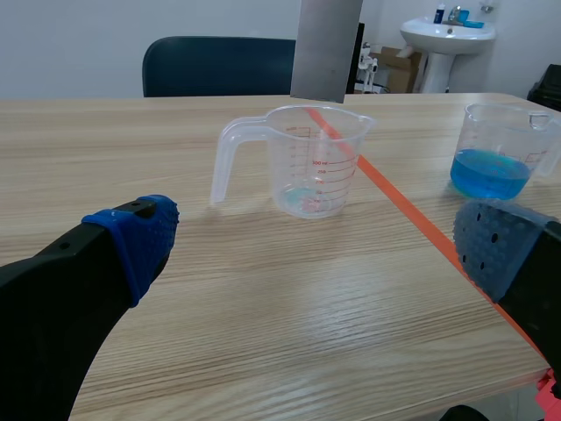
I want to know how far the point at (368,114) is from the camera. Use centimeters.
62.0 centimeters.
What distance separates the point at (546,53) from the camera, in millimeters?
2164 millimeters.
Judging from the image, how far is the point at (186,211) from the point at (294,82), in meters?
0.157 meters.
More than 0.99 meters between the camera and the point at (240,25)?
Yes.
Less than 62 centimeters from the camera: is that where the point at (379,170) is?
Yes.
